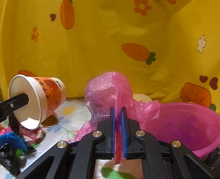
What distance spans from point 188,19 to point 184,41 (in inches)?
3.96

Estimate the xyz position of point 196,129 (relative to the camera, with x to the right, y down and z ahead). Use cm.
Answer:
(28.0, 13.8, 28.4)

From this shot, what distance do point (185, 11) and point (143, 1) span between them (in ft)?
0.610

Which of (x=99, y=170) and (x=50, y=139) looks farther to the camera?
(x=50, y=139)

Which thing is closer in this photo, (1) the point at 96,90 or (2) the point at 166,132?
(1) the point at 96,90

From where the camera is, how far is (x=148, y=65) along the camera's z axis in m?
0.540

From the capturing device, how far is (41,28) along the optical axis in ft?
1.226

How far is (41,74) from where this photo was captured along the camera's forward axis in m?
0.492

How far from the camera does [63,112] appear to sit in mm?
474

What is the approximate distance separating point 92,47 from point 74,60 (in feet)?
0.319

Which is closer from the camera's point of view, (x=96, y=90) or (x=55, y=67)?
(x=96, y=90)

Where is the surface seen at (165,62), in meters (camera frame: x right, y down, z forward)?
(0.275, -0.134, 0.516)

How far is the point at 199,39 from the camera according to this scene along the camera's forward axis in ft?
1.018

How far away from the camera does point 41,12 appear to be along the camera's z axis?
33.1 cm

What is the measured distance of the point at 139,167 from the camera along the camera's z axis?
8.42 inches

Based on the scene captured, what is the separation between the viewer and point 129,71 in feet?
1.807

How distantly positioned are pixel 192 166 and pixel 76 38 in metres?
0.454
